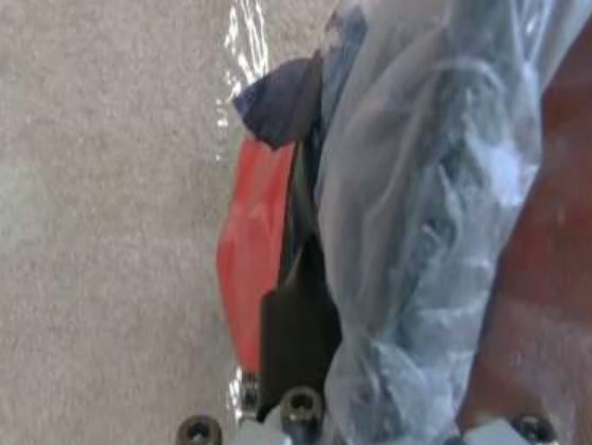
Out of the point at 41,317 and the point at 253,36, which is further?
the point at 253,36

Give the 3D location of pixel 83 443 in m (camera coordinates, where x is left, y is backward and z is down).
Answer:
(0.159, -0.370, 0.123)

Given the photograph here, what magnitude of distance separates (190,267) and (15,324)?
0.421 ft

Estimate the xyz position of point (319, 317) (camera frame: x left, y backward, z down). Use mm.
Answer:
(-6, -124, 17)

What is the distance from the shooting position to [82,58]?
37.2cm

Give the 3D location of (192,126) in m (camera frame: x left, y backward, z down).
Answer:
(0.080, -0.400, -0.055)

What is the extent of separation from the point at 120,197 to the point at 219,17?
0.424ft

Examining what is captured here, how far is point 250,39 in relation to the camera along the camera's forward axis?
16.44 inches

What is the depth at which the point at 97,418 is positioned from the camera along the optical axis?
37.4cm

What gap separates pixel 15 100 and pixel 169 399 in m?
0.196

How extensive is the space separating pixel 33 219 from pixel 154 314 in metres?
0.100

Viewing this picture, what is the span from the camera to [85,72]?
37.3 cm

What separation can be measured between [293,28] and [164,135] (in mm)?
125

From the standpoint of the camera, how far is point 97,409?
14.72 inches

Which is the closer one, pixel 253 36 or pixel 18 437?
pixel 18 437

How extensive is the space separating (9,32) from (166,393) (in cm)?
22.3

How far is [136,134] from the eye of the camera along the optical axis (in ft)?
1.265

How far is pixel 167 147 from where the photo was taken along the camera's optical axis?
0.394m

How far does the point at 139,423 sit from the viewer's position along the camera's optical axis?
38.4 centimetres

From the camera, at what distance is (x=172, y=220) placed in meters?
0.394
